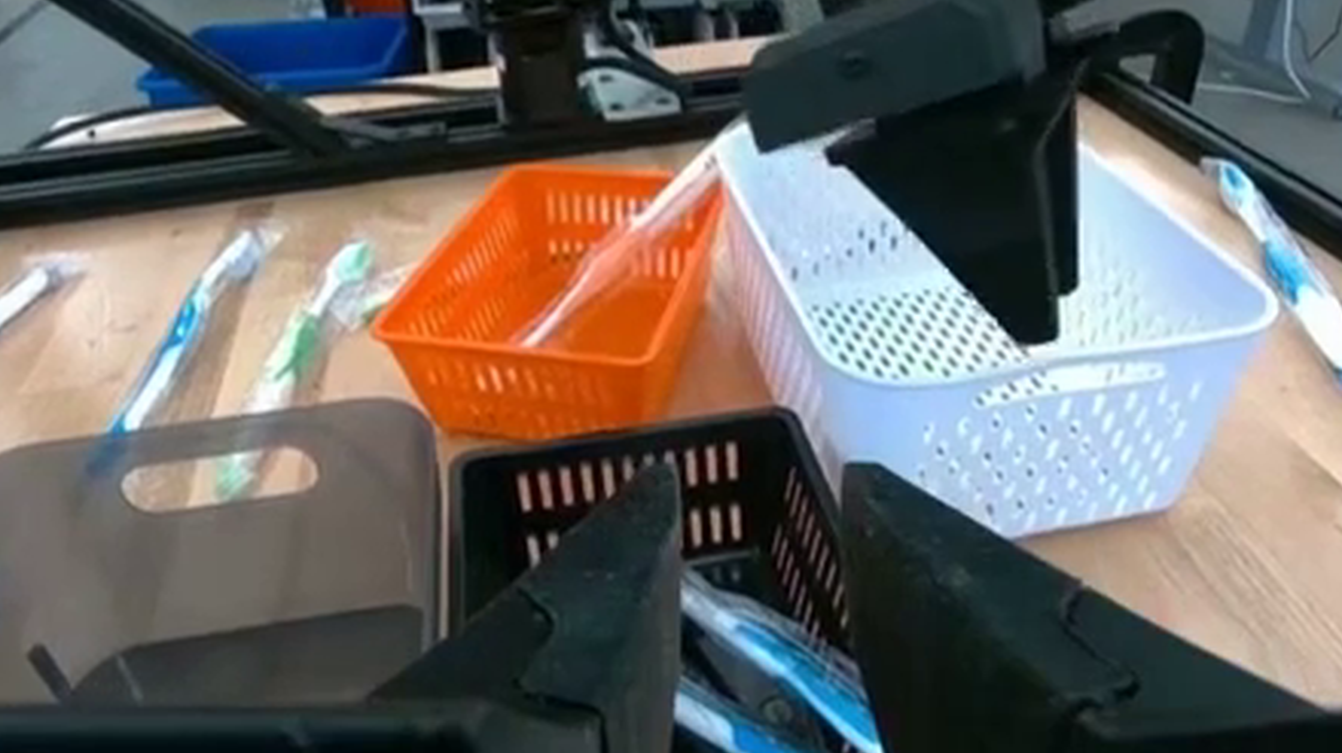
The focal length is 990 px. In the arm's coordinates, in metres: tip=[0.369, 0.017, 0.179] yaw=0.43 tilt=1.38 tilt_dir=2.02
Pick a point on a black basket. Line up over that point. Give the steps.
Black basket: pixel (733, 458)
Going straight down, the gripper lands: below the image
Offset right in the image: about 0.002 m
Offset up in the image: about 0.177 m
Image right, in the arm's axes = (cos(yaw), sin(yaw)) = (cos(0.43), sin(0.43)) = (0.909, 0.417)
Image up, in the arm's axes = (-sin(yaw), cos(yaw)) = (-0.417, 0.909)
Move = offset right * image right + offset up * image up = 0.002 * (0.909, 0.417) + 0.177 * (-0.417, 0.909) = (-0.072, 0.162) m
Goal = tip + move = (0.369, 0.017) + (-0.072, 0.162) = (0.297, 0.179) m
Length of the move = sqrt((-0.072)^2 + 0.162^2) = 0.177 m
Lined up to begin with (within 0.02 m)? 0.177 >= 0.02, so no
